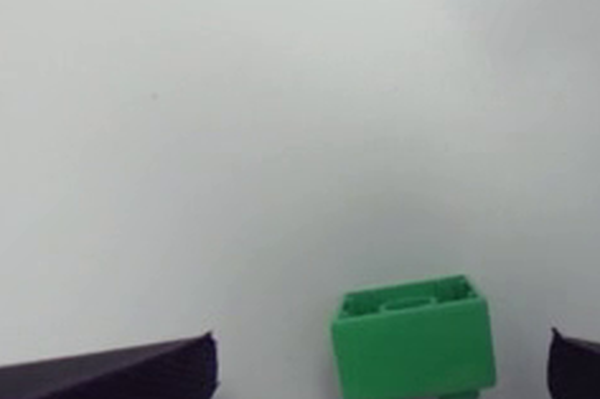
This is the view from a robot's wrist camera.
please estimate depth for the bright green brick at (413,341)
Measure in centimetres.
12.1 centimetres.
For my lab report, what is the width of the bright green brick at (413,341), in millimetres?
I'd say 34 millimetres.
